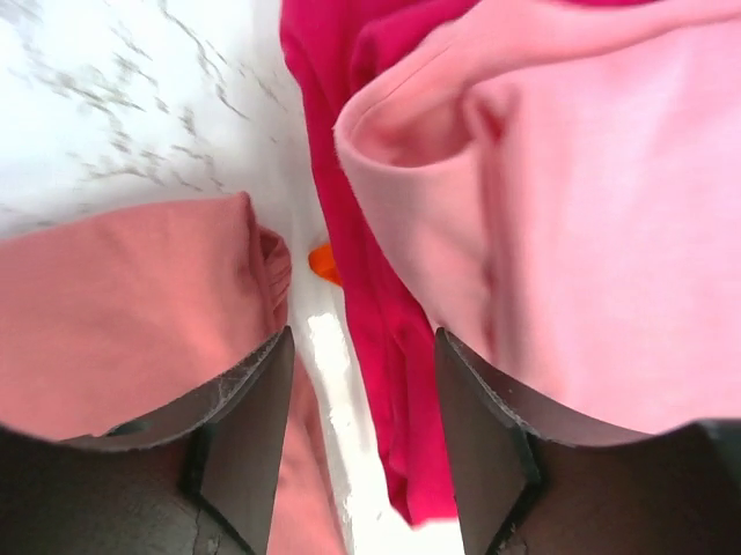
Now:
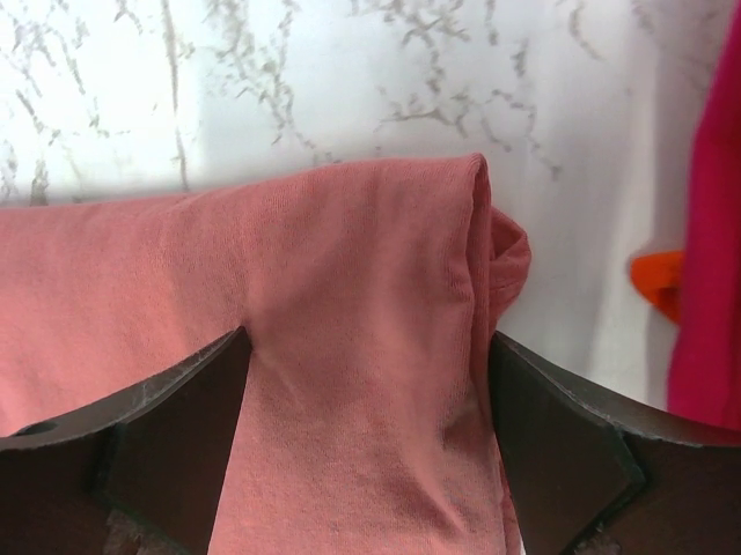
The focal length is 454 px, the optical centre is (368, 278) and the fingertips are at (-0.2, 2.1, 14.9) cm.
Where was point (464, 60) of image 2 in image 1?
[143, 125]
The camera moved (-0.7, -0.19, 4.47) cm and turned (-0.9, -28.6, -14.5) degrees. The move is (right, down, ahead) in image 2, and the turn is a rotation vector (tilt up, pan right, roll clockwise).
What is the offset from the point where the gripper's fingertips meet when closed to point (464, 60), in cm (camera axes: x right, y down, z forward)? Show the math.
Same point in image 1: (143, 125)
Lens distortion: small
Corrected for the turn = (143, 125) rotated by (0.9, 28.6, 14.5) degrees = (424, 111)
Shift in y = 111 - 60 = 51 px
Pixels from centre = 111 - 278 = -167 px
Depth = (focal length * move down - pixels from centre * move ahead) / shift = (454 * (-0.19) - (-167) * 4.47) / 51 = (-86.26 - (-746.49)) / 51 = 660.23 / 51 = 12.9 cm
Right of the camera = (x - centre x) * depth / focal length = (464 - 368) * 12.9 / 454 = 2.7 cm
Down from the camera = (y - centre y) * depth / focal length = (60 - 278) * 12.9 / 454 = -6.2 cm
From the fingertips = (right, down, depth) - fingertips = (2.7, -6.2, 12.9) - (-0.2, 2.1, 14.9) = (2.9, -8.3, -2.0) cm
Between the fingers? no
